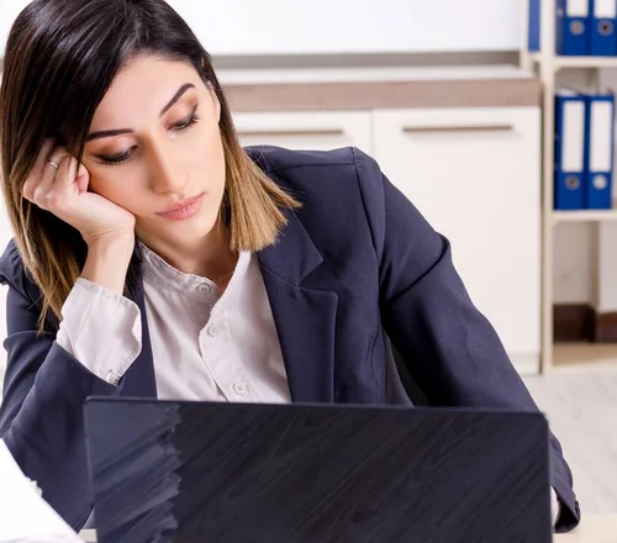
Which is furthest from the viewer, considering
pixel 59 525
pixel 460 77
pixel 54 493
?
pixel 460 77

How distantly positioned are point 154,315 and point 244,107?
2.10 meters

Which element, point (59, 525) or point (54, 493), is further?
point (54, 493)

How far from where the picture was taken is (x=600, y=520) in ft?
4.10

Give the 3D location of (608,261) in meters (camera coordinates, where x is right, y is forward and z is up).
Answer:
(0.96, 4.07, 0.03)

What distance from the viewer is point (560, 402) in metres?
3.54

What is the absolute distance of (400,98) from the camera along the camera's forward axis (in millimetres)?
3623

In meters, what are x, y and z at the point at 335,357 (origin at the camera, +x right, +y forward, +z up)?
(0.03, 1.52, -0.10)

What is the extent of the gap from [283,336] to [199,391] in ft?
0.42

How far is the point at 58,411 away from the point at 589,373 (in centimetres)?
268

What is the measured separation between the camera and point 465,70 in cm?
389

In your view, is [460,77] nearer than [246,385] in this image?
No

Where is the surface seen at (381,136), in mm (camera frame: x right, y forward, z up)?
(211, 3638, 388)

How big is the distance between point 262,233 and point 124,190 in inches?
7.4

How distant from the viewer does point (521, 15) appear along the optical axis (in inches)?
156

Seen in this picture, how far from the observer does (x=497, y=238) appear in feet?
12.2

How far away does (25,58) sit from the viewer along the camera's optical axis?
4.36 feet

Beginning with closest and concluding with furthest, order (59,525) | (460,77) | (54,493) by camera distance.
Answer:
(59,525), (54,493), (460,77)

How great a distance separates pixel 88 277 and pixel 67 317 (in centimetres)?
8

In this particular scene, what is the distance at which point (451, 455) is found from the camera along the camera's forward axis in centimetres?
81

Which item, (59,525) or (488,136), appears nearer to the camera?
(59,525)

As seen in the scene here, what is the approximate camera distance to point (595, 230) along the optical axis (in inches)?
161

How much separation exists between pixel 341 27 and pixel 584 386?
4.36 ft
